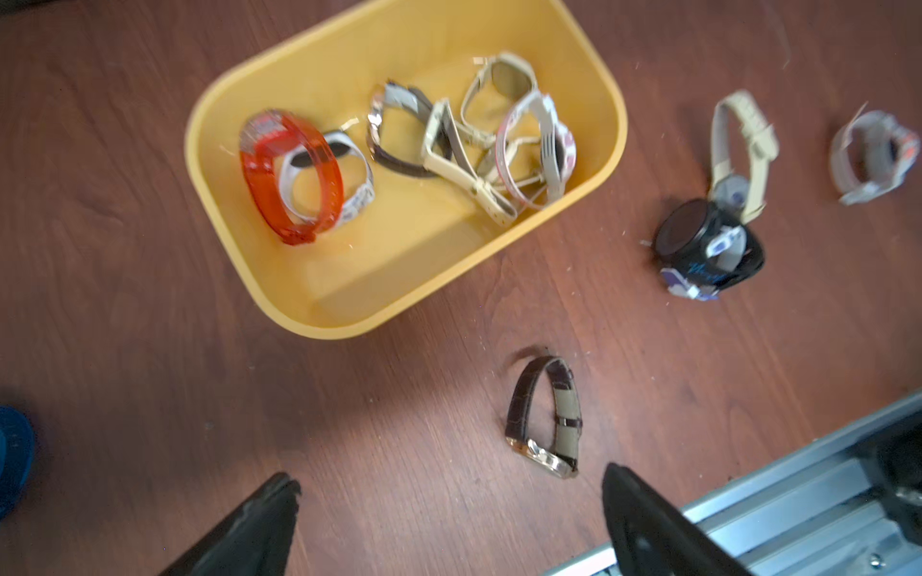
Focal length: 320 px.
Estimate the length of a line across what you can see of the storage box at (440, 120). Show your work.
Real size ~ 24.6 cm
Edges: (222, 243), (587, 39)
Size in pixels = sqrt((587 - 222)**2 + (243 - 39)**2) = 418 px
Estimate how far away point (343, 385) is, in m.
0.230
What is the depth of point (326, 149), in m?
0.213
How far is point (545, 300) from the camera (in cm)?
24.8
